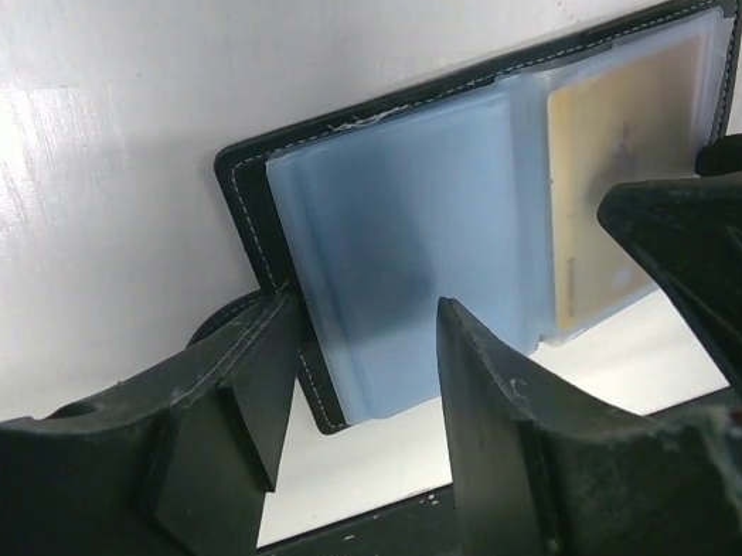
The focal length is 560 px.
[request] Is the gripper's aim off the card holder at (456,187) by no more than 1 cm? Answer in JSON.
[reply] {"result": false}
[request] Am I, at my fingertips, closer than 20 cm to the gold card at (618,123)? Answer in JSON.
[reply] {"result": true}
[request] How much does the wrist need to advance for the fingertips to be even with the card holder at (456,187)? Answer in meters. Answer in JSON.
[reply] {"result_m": 0.025}
